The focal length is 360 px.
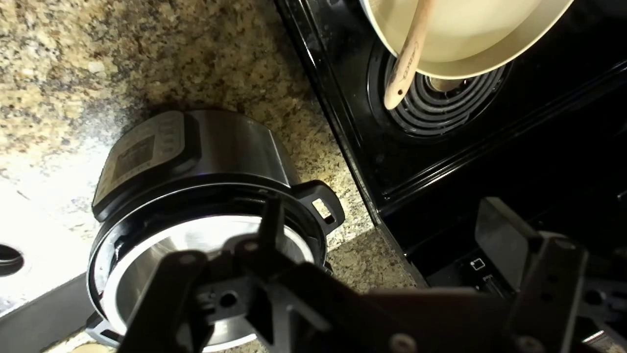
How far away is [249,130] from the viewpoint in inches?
16.17

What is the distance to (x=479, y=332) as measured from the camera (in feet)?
0.273

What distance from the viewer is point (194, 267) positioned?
10.3 cm

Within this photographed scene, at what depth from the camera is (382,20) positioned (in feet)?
1.270

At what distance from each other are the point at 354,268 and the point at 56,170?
18.84 inches

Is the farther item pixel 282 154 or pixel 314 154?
pixel 314 154

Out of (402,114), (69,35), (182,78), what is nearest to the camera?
(69,35)

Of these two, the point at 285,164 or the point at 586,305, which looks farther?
the point at 285,164

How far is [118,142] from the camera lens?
1.288ft

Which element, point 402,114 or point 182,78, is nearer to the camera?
point 182,78

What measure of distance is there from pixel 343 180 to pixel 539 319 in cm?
53.3

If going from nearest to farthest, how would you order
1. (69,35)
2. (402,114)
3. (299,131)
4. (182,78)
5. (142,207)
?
1. (142,207)
2. (69,35)
3. (182,78)
4. (402,114)
5. (299,131)

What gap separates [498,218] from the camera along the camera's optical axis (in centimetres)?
14.1

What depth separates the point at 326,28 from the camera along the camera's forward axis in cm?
40.1

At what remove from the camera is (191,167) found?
1.062 feet

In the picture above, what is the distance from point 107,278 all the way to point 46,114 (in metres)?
0.220

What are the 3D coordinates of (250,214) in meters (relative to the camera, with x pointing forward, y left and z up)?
(0.314, 0.057, -0.033)

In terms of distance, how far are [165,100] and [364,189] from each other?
1.016 feet

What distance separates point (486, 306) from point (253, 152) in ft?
1.004

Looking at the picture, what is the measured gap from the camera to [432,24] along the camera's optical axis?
41.7 centimetres

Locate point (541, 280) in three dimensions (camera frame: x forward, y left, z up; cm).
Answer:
(9.2, -5.8, -2.6)

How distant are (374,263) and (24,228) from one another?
0.631 m

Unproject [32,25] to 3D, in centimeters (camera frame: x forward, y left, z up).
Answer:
(36.2, 28.5, 15.3)
